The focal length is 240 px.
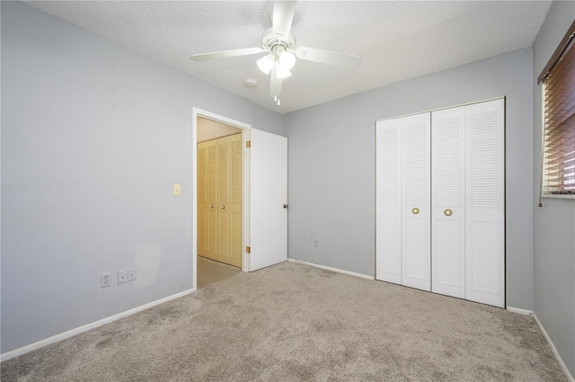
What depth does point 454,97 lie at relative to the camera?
101 inches

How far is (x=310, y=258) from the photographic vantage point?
372cm

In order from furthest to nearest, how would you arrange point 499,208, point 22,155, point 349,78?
point 349,78 → point 499,208 → point 22,155

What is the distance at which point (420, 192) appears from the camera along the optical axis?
109 inches

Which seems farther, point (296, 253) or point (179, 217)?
point (296, 253)

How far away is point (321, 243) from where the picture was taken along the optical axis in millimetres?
3605

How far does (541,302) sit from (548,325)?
0.73 ft

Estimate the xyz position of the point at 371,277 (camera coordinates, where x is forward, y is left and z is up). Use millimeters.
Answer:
(3102, -1095, -1125)

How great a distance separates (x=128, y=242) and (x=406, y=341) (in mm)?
2502

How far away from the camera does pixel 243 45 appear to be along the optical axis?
7.19 ft

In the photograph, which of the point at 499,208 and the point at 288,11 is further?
the point at 499,208

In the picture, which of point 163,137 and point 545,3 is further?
point 163,137

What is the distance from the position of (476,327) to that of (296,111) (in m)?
3.44

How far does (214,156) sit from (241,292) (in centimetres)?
230

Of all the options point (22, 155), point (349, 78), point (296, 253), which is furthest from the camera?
point (296, 253)

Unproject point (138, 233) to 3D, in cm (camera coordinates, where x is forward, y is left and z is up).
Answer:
(228, 143, -41)

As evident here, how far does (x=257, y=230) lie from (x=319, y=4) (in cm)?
270

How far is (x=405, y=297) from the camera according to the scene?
2.56 m

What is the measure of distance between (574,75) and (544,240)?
120 centimetres

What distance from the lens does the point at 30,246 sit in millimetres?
1706

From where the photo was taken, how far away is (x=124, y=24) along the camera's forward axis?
76.5 inches

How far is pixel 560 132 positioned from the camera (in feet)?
5.44

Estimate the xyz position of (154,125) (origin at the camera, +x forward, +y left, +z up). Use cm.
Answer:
(241, 135, 67)
